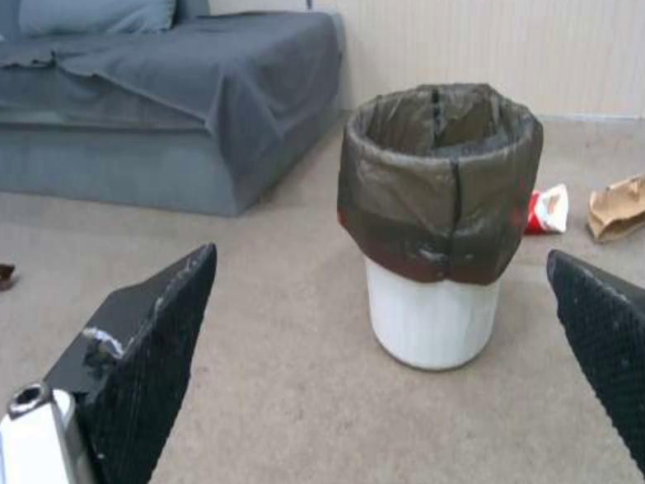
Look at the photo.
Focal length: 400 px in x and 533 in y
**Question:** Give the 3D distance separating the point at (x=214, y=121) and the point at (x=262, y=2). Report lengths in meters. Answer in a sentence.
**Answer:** The vector from the point at (x=214, y=121) to the point at (x=262, y=2) has a length of 0.888 m.

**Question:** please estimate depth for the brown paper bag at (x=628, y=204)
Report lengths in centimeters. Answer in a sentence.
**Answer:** The camera is separated from the brown paper bag at (x=628, y=204) by 82.2 cm.

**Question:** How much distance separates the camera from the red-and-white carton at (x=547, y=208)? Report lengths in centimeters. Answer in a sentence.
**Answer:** The distance from the camera to the red-and-white carton at (x=547, y=208) is 84.0 cm.

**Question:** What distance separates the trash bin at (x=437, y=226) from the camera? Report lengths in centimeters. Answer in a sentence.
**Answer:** The trash bin at (x=437, y=226) lies at roughly 48.1 cm from the camera.

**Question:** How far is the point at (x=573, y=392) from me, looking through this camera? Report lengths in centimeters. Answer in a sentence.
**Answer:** In camera coordinates, the point at (x=573, y=392) has a depth of 53.3 cm.

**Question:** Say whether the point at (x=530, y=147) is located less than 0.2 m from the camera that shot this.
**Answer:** No

